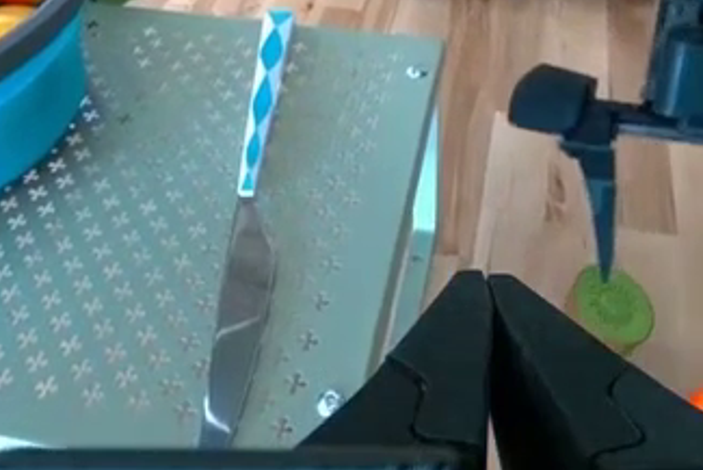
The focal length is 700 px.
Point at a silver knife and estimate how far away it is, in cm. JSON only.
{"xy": [251, 263], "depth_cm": 25.7}
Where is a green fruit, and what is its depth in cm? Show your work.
Location: (613, 304)
Opposite edges: (580, 273), (646, 339)
Size in pixels = √((646 − 580)² + (339 − 273)²) = 93 px
Real size ≈ 5.0 cm
Depth = focal length × real size ÷ size in pixels = 700 × 5.0 ÷ 93 = 37.6 cm
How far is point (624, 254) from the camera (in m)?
0.45
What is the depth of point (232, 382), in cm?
22.5
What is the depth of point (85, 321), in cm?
24.1
